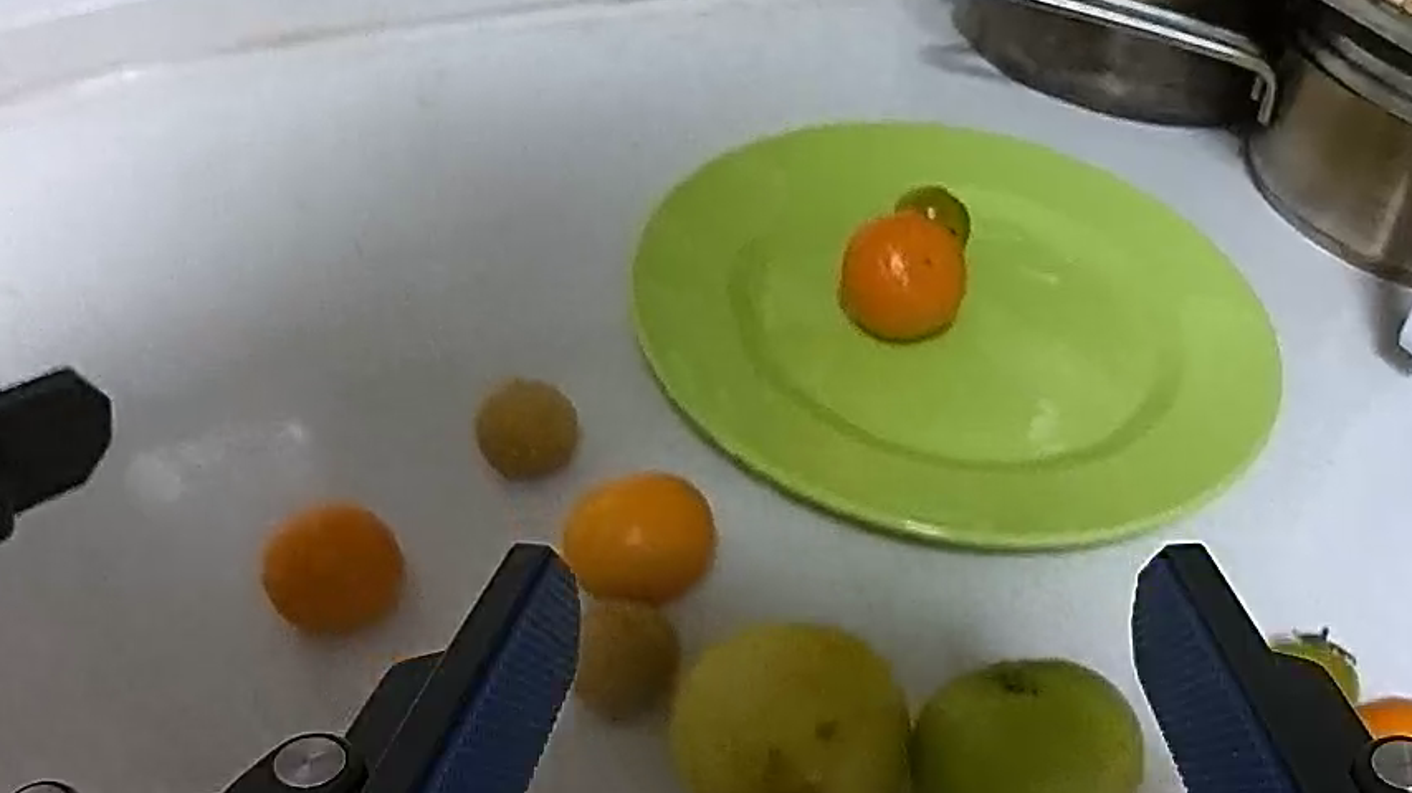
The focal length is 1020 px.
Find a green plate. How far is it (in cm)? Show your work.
Position in the image: (1207, 379)
Edge pixels: (630, 292), (1282, 385)
Size in the image = √((1282 − 630)² + (385 − 292)²) = 659 px
Real size ≈ 21.5 cm
Distance from the camera = focal length × real size / size in the image = 1020 × 21.5 / 659 = 33.3 cm
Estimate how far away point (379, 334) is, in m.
0.312
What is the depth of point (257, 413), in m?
0.274
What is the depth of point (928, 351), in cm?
33.5
